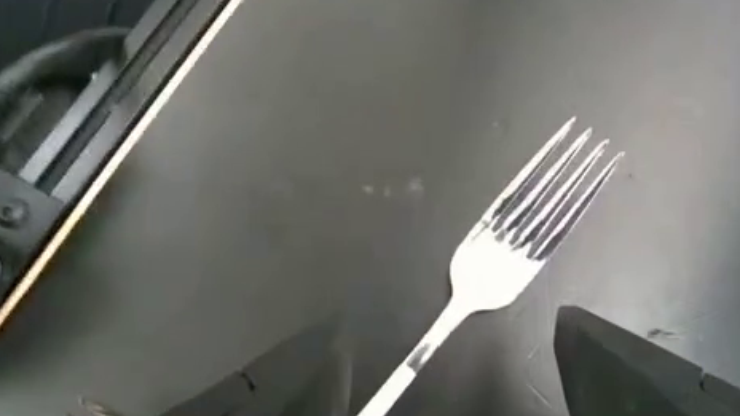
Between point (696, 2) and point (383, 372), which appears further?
point (696, 2)

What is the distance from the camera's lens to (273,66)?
0.522 ft

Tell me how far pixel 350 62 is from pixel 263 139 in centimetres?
3.4

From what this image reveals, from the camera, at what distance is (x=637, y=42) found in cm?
15.4

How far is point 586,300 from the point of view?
13.2 centimetres

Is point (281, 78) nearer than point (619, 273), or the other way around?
point (619, 273)

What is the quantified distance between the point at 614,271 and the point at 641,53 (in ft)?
0.22

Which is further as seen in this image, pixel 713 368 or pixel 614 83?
pixel 614 83

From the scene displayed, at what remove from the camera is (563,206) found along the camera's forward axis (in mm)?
140

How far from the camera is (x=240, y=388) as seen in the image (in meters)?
0.07

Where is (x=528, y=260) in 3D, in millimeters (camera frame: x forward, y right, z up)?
(136, 43, -14)

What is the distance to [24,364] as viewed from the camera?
0.14 m

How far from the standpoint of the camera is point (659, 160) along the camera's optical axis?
142 mm

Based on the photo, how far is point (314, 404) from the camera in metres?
0.07

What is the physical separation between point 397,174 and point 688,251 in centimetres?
8.2

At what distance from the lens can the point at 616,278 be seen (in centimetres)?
13.3

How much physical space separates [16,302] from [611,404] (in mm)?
147

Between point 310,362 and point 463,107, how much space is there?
99 mm

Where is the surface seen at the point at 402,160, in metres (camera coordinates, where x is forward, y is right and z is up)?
(0.147, 0.010, 0.013)

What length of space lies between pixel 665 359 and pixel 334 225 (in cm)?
8.9

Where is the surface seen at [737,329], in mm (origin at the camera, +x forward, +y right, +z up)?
(127, 97, -32)
